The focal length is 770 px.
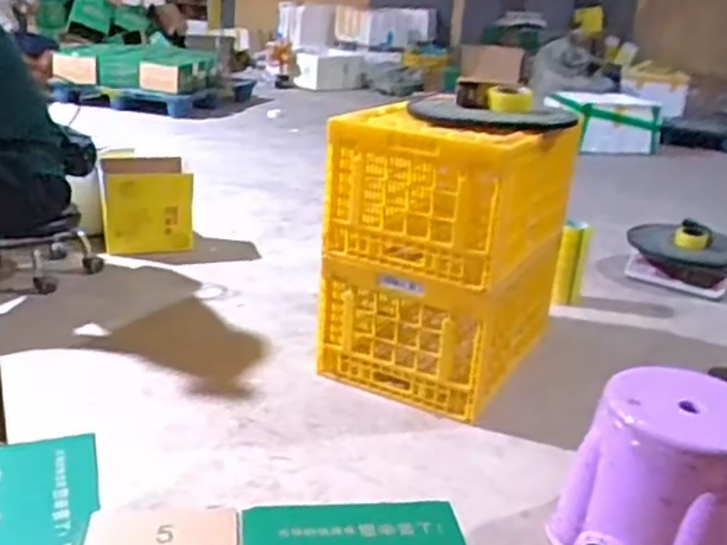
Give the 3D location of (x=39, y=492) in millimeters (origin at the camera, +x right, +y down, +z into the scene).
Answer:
(-452, 308, 1080)

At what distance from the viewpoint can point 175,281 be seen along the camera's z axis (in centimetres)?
228.6

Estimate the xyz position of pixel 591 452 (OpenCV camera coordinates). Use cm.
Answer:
(37.7, 29.8, 127.8)

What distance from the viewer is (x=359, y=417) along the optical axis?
5.560 feet

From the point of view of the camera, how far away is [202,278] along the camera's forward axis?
7.591ft

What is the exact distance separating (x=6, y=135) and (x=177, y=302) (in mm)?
632

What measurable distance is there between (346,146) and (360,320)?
0.40 metres

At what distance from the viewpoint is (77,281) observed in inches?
88.27

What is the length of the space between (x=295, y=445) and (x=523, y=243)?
0.68m

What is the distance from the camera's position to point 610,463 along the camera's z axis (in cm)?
122.4

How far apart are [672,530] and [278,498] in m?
0.67

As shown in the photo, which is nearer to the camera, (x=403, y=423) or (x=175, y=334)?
(x=403, y=423)

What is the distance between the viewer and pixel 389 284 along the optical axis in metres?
1.69

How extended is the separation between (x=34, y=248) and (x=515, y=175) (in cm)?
148.6

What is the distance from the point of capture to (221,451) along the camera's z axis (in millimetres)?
1584

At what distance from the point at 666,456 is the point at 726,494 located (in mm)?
96

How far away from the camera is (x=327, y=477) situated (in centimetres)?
150.0

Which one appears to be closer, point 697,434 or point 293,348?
point 697,434

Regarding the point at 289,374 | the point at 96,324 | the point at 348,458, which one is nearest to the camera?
the point at 348,458

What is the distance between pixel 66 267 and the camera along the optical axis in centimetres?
231.8

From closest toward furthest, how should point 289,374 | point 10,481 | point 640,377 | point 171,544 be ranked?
1. point 171,544
2. point 10,481
3. point 640,377
4. point 289,374

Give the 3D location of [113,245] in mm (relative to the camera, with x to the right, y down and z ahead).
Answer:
(-804, -87, 2486)

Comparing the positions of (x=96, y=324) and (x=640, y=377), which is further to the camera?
(x=96, y=324)
